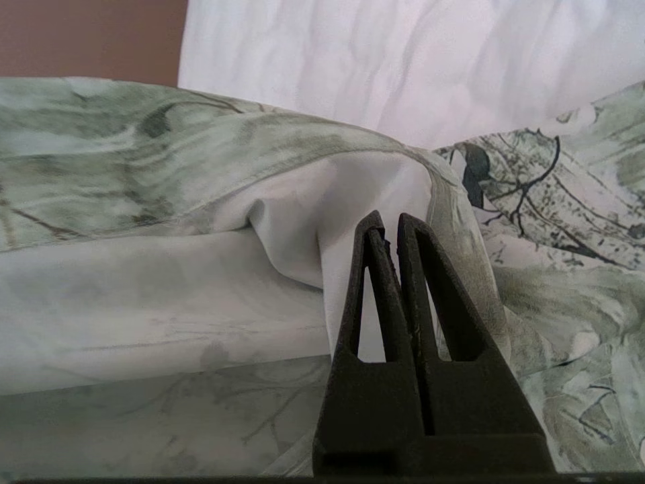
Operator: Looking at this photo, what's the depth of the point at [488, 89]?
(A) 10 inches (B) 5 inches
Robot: (A) 10 inches
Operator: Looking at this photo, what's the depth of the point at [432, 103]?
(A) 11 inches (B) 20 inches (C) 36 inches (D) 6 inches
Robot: (A) 11 inches
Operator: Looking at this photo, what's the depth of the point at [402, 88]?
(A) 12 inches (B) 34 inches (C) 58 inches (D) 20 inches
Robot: (A) 12 inches
